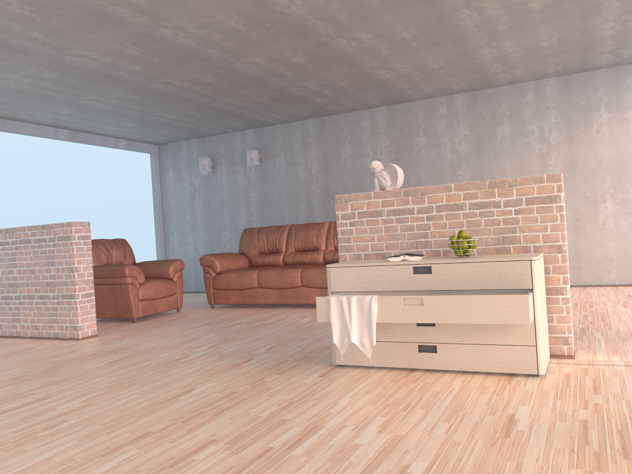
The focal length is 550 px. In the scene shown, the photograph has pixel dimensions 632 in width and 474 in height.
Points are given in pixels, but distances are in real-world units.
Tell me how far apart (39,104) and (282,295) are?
348 centimetres

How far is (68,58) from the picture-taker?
15.6 feet

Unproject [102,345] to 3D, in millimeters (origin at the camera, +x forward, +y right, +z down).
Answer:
(4539, -1768, 898)

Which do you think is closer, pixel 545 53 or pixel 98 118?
pixel 545 53

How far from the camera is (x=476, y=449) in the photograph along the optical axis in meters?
1.93

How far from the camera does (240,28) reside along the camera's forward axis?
433cm

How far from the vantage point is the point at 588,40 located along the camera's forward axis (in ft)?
17.0

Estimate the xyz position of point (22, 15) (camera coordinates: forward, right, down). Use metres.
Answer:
(3.84, -2.06, -1.56)

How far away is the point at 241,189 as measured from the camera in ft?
27.6

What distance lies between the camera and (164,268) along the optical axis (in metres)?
6.33

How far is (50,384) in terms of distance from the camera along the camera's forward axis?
10.8 feet

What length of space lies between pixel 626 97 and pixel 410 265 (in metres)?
4.59

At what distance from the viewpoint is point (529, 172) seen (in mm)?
6578

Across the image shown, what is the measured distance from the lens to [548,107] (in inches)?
254

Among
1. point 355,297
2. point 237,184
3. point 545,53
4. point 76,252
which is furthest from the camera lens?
point 237,184

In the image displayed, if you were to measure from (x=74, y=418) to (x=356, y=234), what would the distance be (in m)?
1.97

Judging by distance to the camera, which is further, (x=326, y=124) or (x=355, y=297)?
(x=326, y=124)

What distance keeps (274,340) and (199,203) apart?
16.2 ft

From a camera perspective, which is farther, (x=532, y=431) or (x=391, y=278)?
(x=391, y=278)

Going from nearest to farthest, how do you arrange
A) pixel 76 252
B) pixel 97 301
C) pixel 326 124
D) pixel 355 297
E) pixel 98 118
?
pixel 355 297 → pixel 76 252 → pixel 97 301 → pixel 98 118 → pixel 326 124

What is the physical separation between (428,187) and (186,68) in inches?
116

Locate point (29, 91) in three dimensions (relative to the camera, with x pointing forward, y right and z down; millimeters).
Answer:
(5629, -2942, -1501)

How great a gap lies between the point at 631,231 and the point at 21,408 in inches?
241
